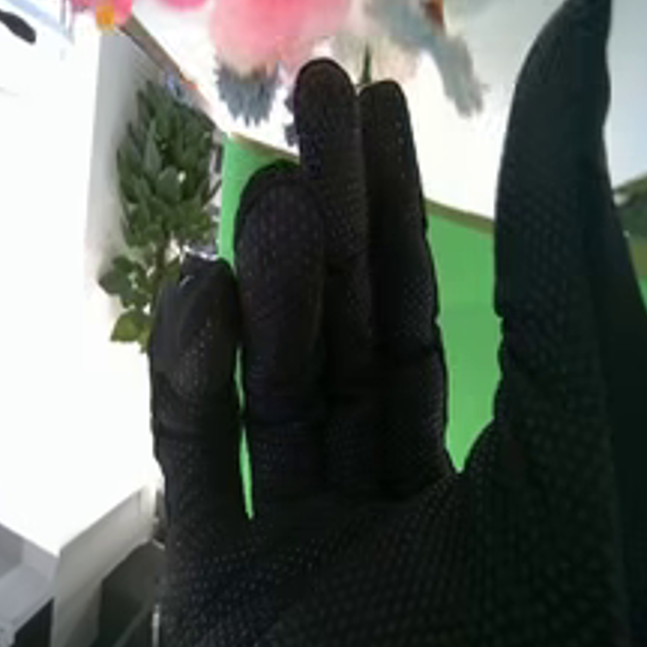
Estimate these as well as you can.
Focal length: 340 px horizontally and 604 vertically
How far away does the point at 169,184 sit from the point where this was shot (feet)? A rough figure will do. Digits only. 9
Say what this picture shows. It shows a black dotted glove held up close to the camera, with a green surface, green leaves and blurry pink and grey shapes behind it.
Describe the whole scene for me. A black gloved hand with a fine dotted texture fills much of the view, with its fingers pointing up. Behind it are a bright green surface, a plant with green leaves on the left, and fluffy pink and grey shapes along the top. The left side of the background is very bright and white.
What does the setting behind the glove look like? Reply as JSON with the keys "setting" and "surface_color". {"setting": "bright indoor space with white areas", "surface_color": "green"}
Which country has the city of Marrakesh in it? Morocco
